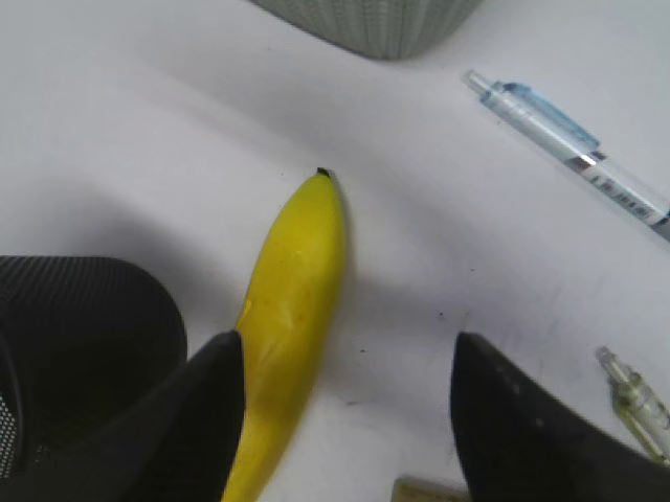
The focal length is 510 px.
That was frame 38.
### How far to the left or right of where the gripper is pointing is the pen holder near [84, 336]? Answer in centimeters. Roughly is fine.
left 7 cm

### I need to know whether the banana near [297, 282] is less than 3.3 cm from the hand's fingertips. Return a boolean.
false

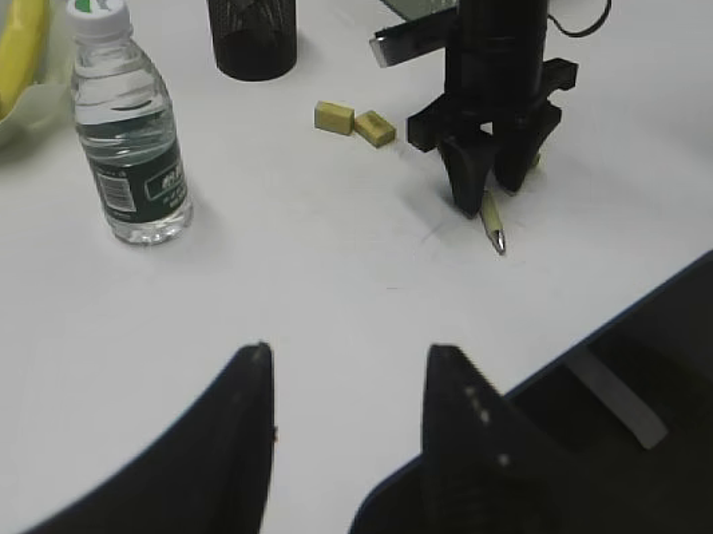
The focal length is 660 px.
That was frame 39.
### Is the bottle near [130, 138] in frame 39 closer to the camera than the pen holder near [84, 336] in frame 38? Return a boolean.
false

